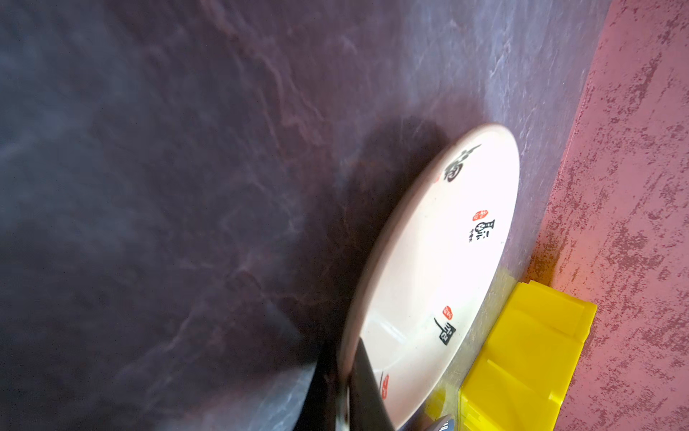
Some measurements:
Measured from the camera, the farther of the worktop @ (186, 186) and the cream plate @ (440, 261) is the cream plate.
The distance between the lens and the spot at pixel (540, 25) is 148 mm.
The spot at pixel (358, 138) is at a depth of 76 mm.
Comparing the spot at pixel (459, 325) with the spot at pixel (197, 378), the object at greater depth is the spot at pixel (459, 325).
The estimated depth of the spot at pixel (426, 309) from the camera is 152 mm.
